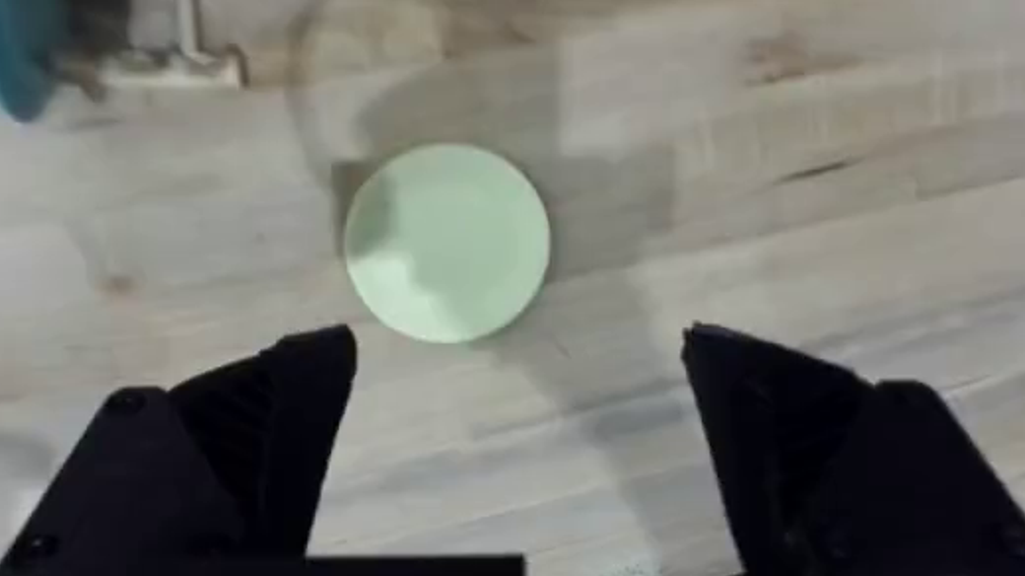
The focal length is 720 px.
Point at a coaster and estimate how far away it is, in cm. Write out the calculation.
Position in the image: (446, 233)
Edge pixels: (356, 289), (538, 198)
Span in pixels = √((538 − 356)² + (289 − 198)²) = 203 px
Actual span ≈ 11.4 cm
Distance from the camera = focal length × actual span ÷ span in pixels = 720 × 11.4 ÷ 203 = 40.4 cm
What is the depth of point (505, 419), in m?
0.447
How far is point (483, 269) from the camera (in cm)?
41.4
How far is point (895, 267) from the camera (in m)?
0.467
